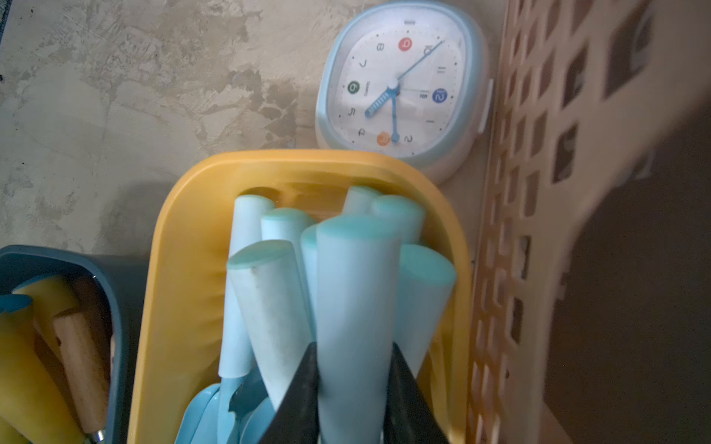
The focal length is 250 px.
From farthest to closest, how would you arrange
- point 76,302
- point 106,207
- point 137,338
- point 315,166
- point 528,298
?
1. point 106,207
2. point 76,302
3. point 137,338
4. point 315,166
5. point 528,298

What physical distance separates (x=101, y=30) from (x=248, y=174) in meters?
0.308

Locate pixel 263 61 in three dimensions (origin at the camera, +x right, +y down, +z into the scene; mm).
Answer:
(-75, -126, 213)

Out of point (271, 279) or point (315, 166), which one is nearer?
point (271, 279)

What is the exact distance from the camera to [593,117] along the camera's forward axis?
6.0 centimetres

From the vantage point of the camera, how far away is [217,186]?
0.495 ft

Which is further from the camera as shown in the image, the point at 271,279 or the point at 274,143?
the point at 274,143

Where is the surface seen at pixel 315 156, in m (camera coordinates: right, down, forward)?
(-0.017, -0.028, 0.119)

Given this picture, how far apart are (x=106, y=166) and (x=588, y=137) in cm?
36.9

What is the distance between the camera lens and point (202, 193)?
0.149 m

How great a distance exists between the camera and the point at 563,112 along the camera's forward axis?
7.2 cm

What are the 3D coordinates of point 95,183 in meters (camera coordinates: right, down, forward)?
(-0.267, -0.035, 0.260)

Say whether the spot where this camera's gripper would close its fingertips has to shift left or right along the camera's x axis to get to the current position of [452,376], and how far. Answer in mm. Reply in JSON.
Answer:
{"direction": "right", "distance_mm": 39}

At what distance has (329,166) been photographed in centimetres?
12.2

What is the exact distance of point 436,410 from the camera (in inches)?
4.17

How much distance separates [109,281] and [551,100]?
0.761 feet

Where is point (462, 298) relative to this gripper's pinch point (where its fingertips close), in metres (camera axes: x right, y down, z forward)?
(0.042, -0.022, 0.001)

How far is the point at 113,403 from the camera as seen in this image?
0.141 meters

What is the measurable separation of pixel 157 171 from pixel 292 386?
25.0 centimetres

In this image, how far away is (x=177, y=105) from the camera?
0.776ft

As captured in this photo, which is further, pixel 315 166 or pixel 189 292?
pixel 189 292

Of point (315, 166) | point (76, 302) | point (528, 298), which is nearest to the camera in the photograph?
point (528, 298)

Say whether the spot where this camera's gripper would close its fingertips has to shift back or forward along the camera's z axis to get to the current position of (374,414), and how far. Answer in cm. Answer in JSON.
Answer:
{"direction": "back", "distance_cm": 2.3}

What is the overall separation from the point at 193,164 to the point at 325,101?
0.481ft

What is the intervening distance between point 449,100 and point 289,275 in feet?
0.396

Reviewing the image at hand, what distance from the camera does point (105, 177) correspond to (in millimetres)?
257

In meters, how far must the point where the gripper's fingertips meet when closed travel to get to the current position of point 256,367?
0.089
